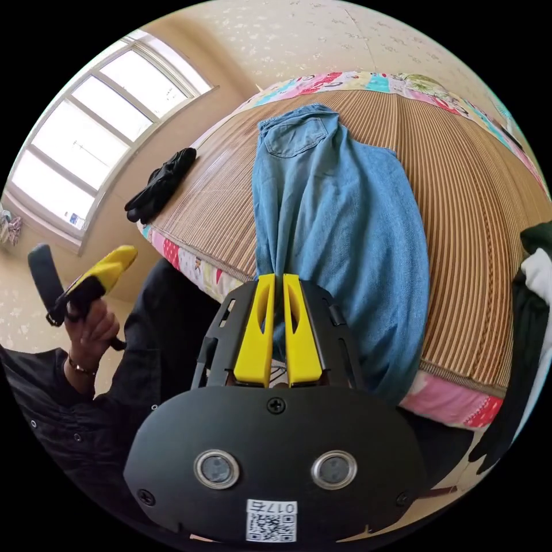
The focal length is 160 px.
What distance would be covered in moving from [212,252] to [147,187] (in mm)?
478

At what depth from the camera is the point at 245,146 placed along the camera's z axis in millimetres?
370

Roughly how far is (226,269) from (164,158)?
143.9 cm

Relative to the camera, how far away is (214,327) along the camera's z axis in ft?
0.258

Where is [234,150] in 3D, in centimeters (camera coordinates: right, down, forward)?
(-12.8, -40.3, 39.0)

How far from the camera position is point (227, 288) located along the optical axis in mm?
226

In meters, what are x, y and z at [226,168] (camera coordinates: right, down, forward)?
(-0.132, -0.302, 0.357)

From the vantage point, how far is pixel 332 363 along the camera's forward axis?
6.3 centimetres

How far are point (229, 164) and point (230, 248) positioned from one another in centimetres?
30.2

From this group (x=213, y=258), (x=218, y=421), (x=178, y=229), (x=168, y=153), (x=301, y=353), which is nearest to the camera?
(x=218, y=421)

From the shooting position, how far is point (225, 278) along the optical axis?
0.228m

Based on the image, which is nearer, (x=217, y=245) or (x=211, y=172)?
(x=217, y=245)

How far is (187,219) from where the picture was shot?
33.7 cm

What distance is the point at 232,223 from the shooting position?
0.841ft

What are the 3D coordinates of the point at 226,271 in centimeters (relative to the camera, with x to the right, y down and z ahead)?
(-7.1, -1.5, 22.6)

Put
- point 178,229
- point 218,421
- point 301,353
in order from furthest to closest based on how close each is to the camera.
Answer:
1. point 178,229
2. point 301,353
3. point 218,421

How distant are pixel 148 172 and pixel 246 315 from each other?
1.530 metres

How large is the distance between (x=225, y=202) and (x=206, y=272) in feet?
0.484

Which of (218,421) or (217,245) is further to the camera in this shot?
(217,245)

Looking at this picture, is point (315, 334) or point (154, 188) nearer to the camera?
point (315, 334)

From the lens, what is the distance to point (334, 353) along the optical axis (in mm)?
66

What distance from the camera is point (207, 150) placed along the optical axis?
0.519 m

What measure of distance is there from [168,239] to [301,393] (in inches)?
17.09
